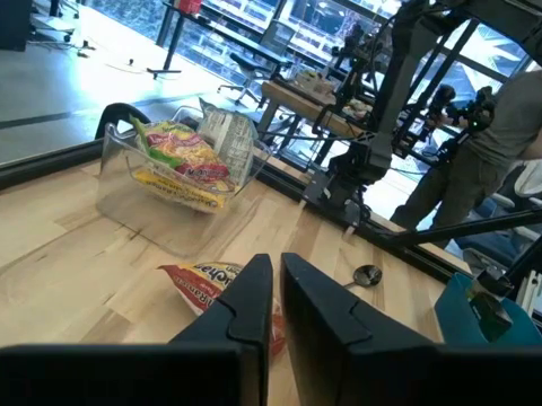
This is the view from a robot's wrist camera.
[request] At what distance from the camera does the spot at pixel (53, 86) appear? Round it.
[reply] about 288cm
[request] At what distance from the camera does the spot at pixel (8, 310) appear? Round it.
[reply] about 28cm
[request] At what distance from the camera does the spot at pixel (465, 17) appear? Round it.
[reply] about 60cm
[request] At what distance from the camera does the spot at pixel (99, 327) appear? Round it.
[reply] about 31cm
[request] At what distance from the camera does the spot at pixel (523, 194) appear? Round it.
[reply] about 341cm
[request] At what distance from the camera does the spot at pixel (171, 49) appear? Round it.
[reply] about 480cm
